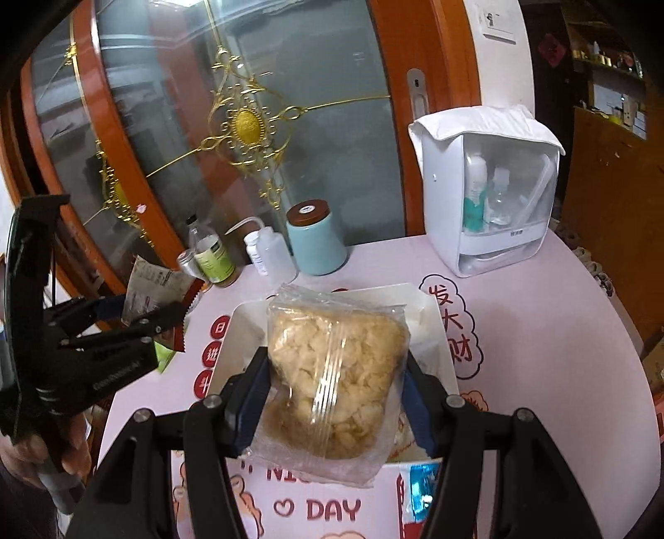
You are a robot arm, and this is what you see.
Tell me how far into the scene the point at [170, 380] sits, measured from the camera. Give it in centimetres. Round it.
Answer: 42 cm
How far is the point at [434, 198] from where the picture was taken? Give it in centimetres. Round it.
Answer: 41 cm
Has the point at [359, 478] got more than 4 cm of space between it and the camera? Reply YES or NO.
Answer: YES
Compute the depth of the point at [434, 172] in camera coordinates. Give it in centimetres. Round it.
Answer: 37 cm
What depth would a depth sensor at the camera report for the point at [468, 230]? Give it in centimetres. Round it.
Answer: 37 cm
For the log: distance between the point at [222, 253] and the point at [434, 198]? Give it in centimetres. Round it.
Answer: 47 cm
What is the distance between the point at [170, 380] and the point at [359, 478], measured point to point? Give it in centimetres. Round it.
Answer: 49 cm
